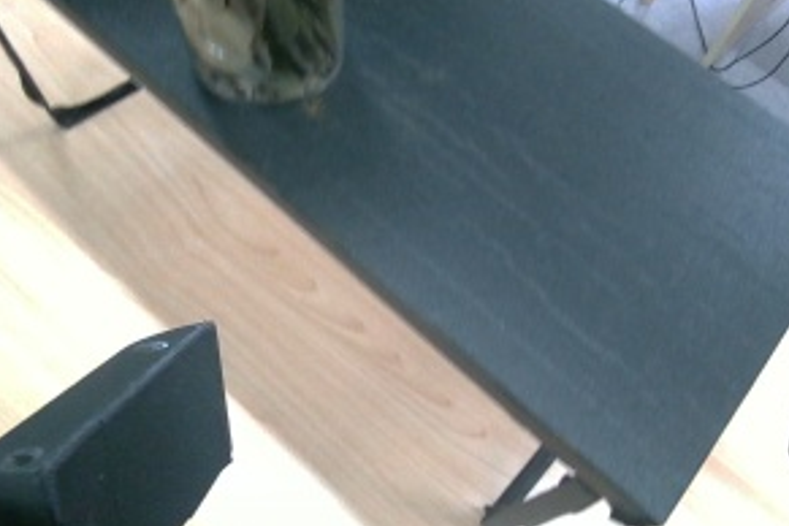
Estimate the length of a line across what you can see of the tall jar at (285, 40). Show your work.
Actual span ≈ 5.9 cm
Endpoints: (188, 40), (342, 40)
Span in the image = 342 - 188 = 154 px
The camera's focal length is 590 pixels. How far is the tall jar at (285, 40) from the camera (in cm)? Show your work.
Distance from the camera = focal length · actual span / span in the image = 590 · 5.9 / 154 = 22.6 cm
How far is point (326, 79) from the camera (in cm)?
25.1
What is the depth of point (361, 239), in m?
0.225
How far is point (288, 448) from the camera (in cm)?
40.0
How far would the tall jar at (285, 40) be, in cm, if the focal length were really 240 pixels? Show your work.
Distance from the camera = focal length · actual span / span in the image = 240 · 5.9 / 154 = 9.2 cm
